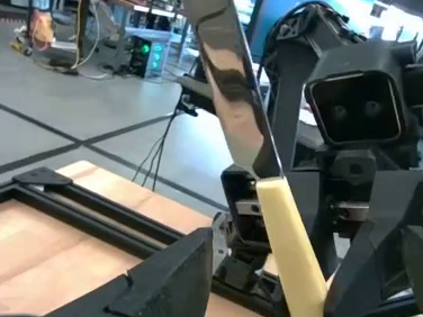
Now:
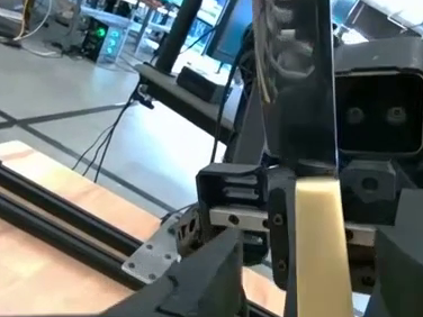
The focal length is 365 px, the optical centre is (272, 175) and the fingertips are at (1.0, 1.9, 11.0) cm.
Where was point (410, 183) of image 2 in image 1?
[392, 164]
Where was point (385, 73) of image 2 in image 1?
[352, 76]
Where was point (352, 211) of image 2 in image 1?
[351, 193]
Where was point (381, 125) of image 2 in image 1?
[362, 117]
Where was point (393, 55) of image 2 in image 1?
[360, 59]
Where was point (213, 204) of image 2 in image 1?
[238, 197]
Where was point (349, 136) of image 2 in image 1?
[337, 130]
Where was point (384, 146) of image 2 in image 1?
[368, 135]
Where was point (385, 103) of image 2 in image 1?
[361, 99]
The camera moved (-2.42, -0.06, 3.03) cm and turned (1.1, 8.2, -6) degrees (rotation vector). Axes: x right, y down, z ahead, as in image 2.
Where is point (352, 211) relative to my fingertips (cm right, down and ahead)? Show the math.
Match in image 1: (351, 193)
Lens distortion: small
Without the rotation = (351, 193) rotated by (-1.1, -8.2, 6) degrees = (295, 205)
Disparity in x = 295 − 352 = -57 px
Pixels from centre = 295 − 272 = 23 px
Depth = (focal length × move right − pixels from centre × move ahead) / disparity = (365 × (-2.42) − 23 × 3.03) / (-57) = (-883.3 − 69.69) / (-57) = -952.99 / (-57) = 16.7 cm
Right of the camera = (x − centre x) × depth / focal length = (352 − 272) × 16.7 / 365 = 3.7 cm
Down from the camera = (y − centre y) × depth / focal length = (211 − 175) × 16.7 / 365 = 1.6 cm
From the fingertips = (right, down, depth) − fingertips = (3.7, 1.6, 16.7) − (1.0, 1.9, 11.0) = (2.7, -0.3, 5.7) cm
Would closing now pinch that exact spot? no
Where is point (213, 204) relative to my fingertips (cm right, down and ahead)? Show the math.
Match in image 1: (238, 197)
Lens distortion: small
Without the rotation = (238, 197) rotated by (-1.1, -8.2, 6) degrees = (182, 198)
Disparity in x = 182 − 213 = -31 px
Pixels from centre = 182 − 272 = -90 px
Depth = (focal length × move right − pixels from centre × move ahead) / disparity = (365 × (-2.42) − (-90) × 3.03) / (-31) = (-883.3 − (-272.7)) / (-31) = -610.6 / (-31) = 19.7 cm
Right of the camera = (x − centre x) × depth / focal length = (213 − 272) × 19.7 / 365 = -3.2 cm
Down from the camera = (y − centre y) × depth / focal length = (204 − 175) × 19.7 / 365 = 1.6 cm
From the fingertips = (right, down, depth) − fingertips = (-3.2, 1.6, 19.7) − (1.0, 1.9, 11.0) = (-4.2, -0.3, 8.7) cm
Would closing now pinch that exact spot? no
